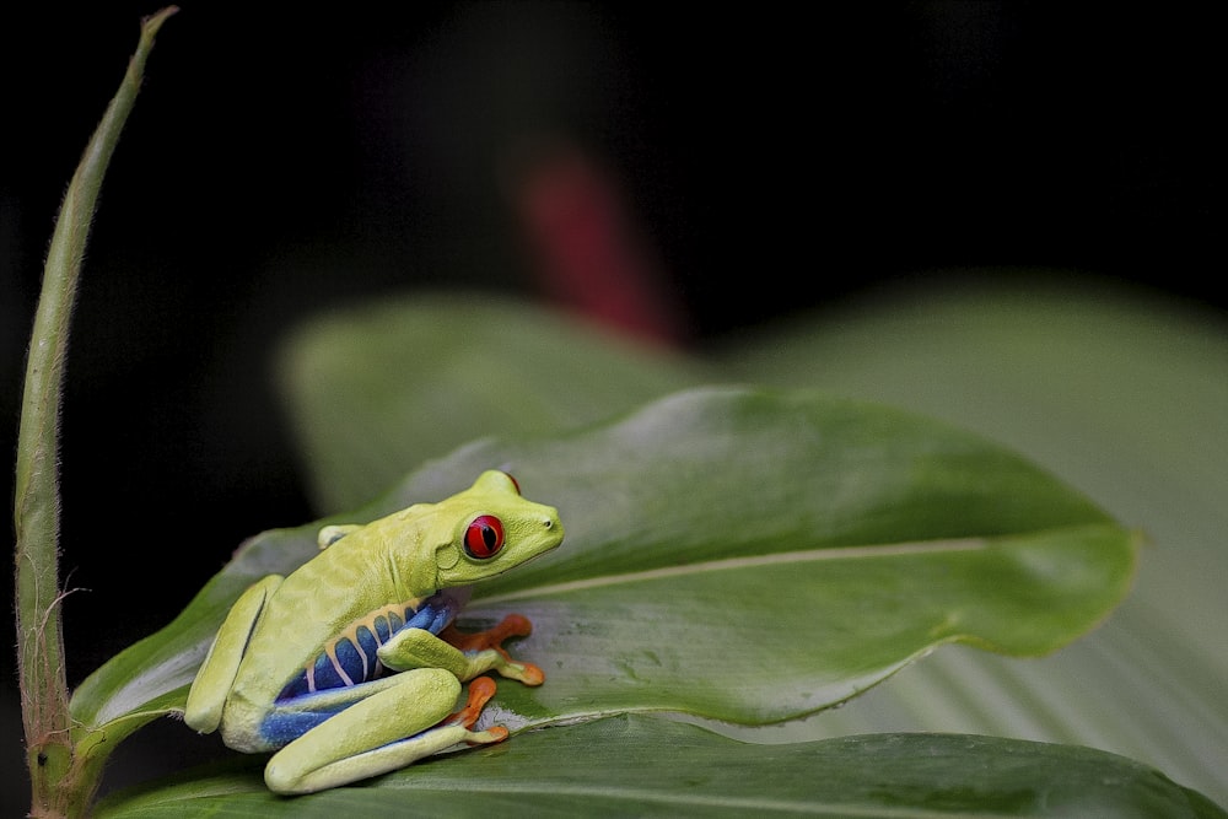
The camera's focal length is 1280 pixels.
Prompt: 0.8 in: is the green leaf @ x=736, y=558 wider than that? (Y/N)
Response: Y

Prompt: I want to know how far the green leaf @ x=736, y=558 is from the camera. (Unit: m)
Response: 0.181 m

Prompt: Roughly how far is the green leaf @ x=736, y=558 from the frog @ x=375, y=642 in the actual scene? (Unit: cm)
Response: 5.3 cm

